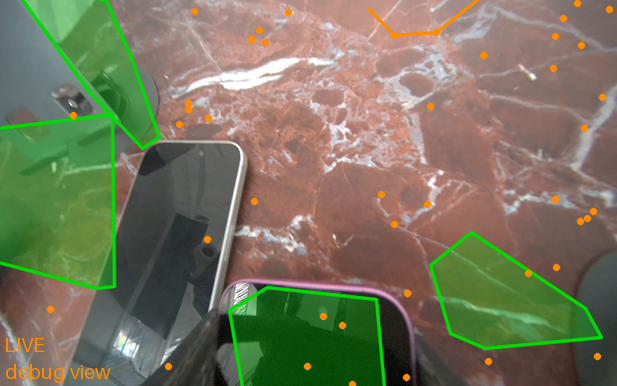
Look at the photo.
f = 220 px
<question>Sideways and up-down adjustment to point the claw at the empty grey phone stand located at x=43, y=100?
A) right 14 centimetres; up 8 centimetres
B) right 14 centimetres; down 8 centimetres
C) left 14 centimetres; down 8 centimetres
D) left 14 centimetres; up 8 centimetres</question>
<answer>D</answer>
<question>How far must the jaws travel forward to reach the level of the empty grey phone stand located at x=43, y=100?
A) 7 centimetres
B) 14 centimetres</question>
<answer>A</answer>
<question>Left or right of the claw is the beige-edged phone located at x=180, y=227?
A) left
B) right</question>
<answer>A</answer>
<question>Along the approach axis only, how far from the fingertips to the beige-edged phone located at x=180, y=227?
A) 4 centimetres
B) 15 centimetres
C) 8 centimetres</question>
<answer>A</answer>
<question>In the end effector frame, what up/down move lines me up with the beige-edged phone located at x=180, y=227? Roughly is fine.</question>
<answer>Up 2 centimetres.</answer>
